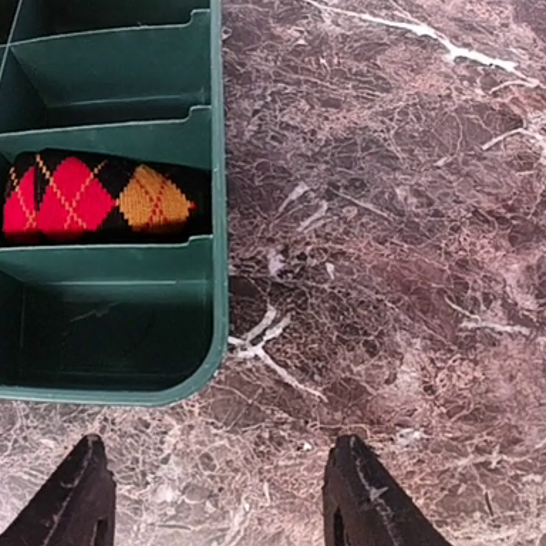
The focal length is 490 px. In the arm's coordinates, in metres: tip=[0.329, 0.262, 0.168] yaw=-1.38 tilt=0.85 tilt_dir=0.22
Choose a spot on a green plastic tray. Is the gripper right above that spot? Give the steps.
Green plastic tray: pixel (77, 41)
Going straight down, the gripper lands at: (229, 458)
Gap right in the picture: about -0.079 m
Gap up in the picture: about 0.205 m
Picture right, in the arm's axes = (cos(yaw), sin(yaw)) = (cos(-1.38), sin(-1.38)) = (0.190, -0.982)
Picture up, in the arm's axes = (-sin(yaw), cos(yaw)) = (0.982, 0.190)
Move = gap right * picture right + gap up * picture up = -0.079 * (0.190, -0.982) + 0.205 * (0.982, 0.190) = (0.186, 0.117) m
Target = tip + move = (0.329, 0.262) + (0.186, 0.117) = (0.515, 0.379) m
Length of the move = sqrt(0.186^2 + 0.117^2) = 0.220 m
Lined up (within 0.02 m)? 0.220 >= 0.02, so no
